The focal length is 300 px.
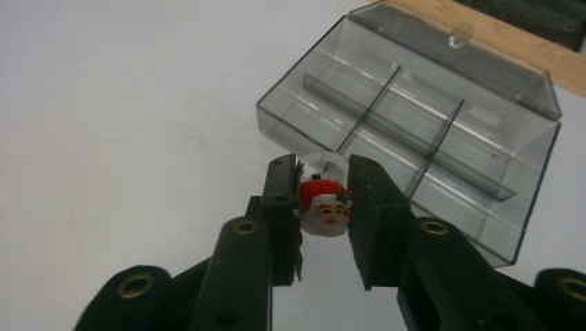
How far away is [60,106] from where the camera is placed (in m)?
0.25

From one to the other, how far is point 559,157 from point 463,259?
0.28 meters

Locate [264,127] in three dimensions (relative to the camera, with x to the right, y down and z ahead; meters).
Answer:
(-0.021, -0.029, 0.231)

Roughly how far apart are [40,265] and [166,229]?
0.08 meters

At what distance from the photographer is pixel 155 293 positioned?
0.185ft

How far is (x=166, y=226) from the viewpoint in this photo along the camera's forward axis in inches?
8.23

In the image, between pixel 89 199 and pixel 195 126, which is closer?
pixel 89 199

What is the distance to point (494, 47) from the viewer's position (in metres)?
0.34

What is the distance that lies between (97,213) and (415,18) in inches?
13.98

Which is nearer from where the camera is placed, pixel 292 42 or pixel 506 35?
pixel 292 42

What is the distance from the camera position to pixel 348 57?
0.28 metres

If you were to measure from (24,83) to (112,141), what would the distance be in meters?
0.10

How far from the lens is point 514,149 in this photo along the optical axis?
246mm

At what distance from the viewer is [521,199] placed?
0.656 ft

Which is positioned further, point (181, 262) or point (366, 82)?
point (366, 82)

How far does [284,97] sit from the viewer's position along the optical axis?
0.783 feet

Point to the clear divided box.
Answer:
(415, 130)

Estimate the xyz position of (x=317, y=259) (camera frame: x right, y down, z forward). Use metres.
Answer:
(0.017, 0.065, 0.205)
